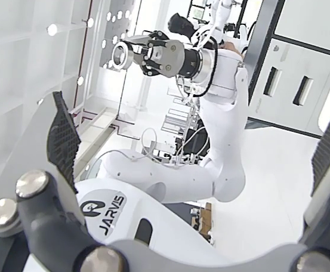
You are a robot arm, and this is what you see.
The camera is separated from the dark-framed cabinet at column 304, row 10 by 94.3 centimetres.
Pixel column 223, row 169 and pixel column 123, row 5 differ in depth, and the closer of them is pixel column 223, row 169.
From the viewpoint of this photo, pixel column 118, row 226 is 38.9 centimetres away.
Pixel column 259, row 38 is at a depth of 112.6 centimetres.
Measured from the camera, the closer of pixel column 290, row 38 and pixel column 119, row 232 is pixel column 119, row 232.
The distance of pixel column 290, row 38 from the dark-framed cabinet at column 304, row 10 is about 11.8 centimetres.
